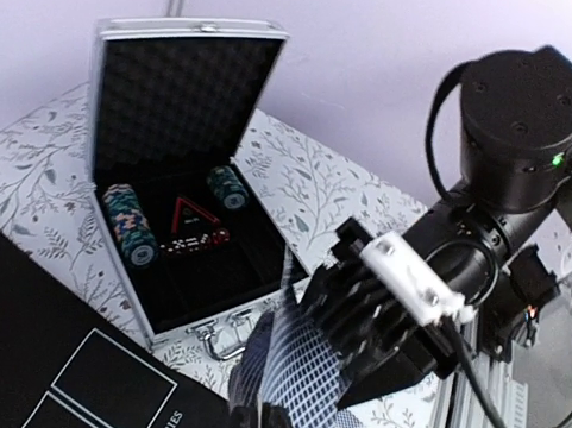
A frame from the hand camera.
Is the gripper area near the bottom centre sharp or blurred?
Blurred, apparently by motion
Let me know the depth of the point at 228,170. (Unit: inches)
21.0
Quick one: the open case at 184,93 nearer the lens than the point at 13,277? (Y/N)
N
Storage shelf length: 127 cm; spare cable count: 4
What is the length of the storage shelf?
The storage shelf is 127 cm long.
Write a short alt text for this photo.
A black robot arm beside an open silver-edged case holding poker chips and dice on a leaf-patterned surface.
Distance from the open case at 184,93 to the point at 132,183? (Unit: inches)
5.1
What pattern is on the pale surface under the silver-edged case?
It has a print of leafy sprigs and branches.
